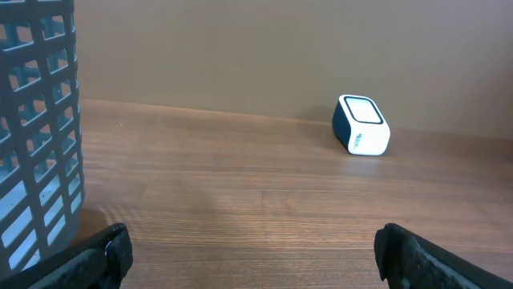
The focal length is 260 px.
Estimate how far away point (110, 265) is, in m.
0.084
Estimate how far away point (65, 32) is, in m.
0.192
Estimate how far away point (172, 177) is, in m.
0.381
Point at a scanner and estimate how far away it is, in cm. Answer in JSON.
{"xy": [361, 125], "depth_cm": 51.1}
